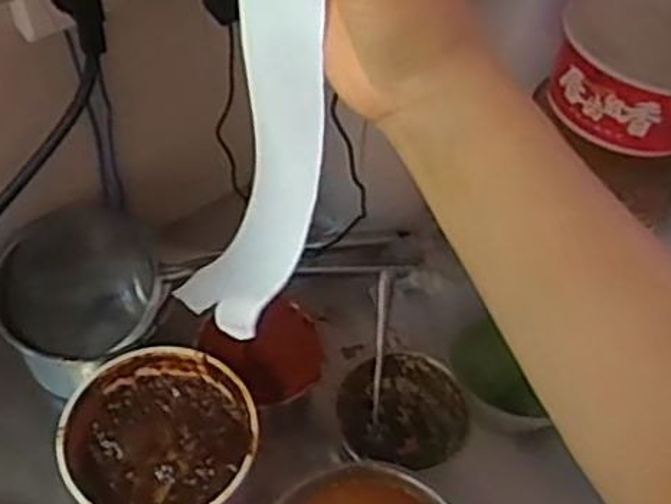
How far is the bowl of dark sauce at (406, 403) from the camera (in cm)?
79.1
